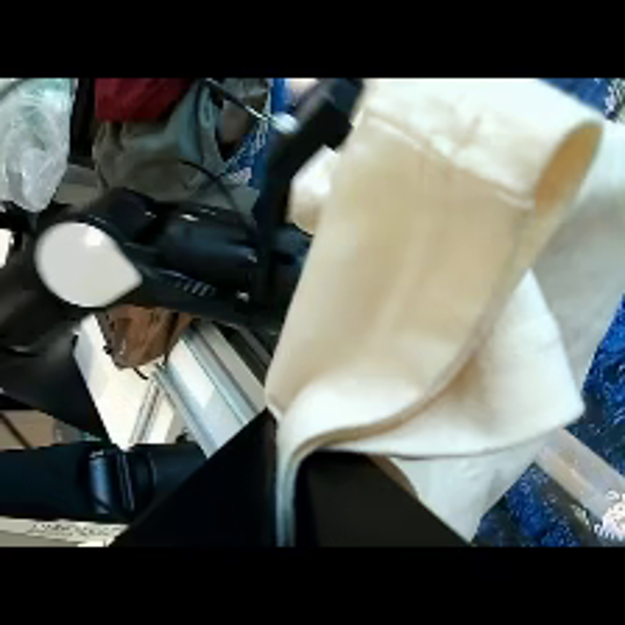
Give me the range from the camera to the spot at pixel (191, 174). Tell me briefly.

Seen from the camera, the spot at pixel (191, 174) lies at a depth of 31.2 inches.

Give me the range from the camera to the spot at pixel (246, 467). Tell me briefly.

Seen from the camera, the spot at pixel (246, 467) lies at a depth of 4.9 inches.

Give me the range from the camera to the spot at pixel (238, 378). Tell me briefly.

Seen from the camera, the spot at pixel (238, 378) lies at a depth of 28.7 inches.

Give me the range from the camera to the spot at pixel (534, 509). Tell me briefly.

Seen from the camera, the spot at pixel (534, 509) lies at a depth of 17.2 inches.

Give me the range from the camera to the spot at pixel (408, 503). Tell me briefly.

Seen from the camera, the spot at pixel (408, 503) lies at a depth of 4.3 inches.

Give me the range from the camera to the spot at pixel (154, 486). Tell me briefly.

Seen from the camera, the spot at pixel (154, 486) lies at a depth of 26.9 inches.

